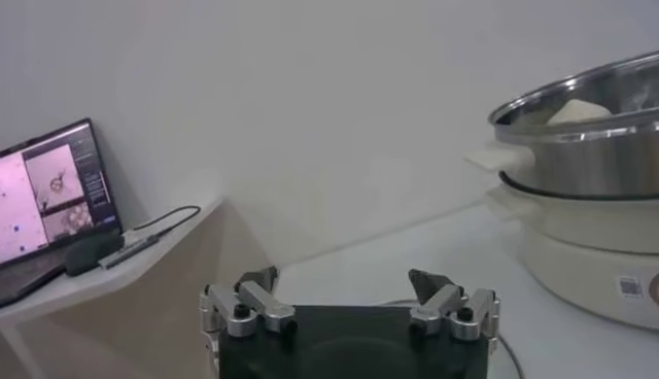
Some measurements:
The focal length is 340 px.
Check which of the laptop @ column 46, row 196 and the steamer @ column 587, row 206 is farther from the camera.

Looks like the laptop.

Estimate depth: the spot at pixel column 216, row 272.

Roughly 78.6 cm.

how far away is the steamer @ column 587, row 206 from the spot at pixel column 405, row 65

roughly 43.9 cm

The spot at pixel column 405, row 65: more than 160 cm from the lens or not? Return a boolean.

false

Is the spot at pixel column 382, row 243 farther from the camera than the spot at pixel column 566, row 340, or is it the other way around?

The spot at pixel column 382, row 243 is further.

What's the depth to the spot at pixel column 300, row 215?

74.1 cm.

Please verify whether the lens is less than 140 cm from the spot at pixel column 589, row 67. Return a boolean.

true

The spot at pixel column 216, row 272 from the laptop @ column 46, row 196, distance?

The distance is about 38.9 cm.

